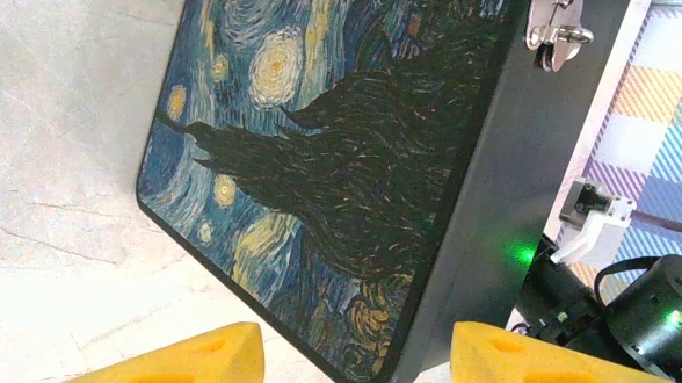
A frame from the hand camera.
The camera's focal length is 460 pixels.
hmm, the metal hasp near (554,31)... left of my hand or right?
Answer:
right
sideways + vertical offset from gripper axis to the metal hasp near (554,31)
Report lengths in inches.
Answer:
right by 2.1in, up by 2.1in
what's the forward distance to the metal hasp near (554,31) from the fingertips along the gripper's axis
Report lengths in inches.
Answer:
2.4in
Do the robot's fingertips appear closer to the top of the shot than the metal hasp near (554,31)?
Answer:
no
